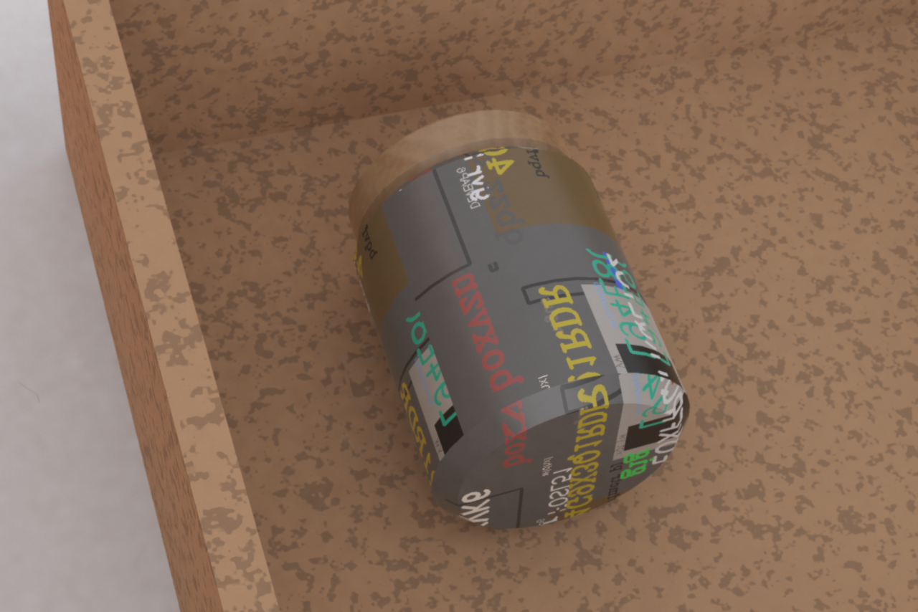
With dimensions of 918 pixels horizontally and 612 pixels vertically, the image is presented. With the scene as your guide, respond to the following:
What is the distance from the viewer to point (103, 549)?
0.535 meters

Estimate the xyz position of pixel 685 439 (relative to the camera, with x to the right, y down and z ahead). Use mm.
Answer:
(72, 43, 573)

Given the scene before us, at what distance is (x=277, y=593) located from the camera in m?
0.529

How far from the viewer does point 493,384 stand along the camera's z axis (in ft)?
1.615

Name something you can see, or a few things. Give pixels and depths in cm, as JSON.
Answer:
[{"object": "jar", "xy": [511, 322], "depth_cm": 49.9}]

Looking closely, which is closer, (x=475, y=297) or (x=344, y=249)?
(x=475, y=297)

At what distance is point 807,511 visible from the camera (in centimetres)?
56.3

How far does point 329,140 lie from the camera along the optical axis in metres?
0.628

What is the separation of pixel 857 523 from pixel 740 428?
0.047 metres

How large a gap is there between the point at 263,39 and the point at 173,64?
3.0 centimetres

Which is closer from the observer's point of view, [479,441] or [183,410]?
[183,410]

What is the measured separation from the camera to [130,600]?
0.526 metres

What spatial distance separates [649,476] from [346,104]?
0.171 meters

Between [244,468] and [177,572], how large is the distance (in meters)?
0.053

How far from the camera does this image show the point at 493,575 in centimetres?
53.9

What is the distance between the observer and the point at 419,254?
52.1 cm

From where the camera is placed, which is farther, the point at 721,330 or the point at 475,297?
the point at 721,330

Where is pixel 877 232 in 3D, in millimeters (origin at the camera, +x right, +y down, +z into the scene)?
(147, -26, 630)
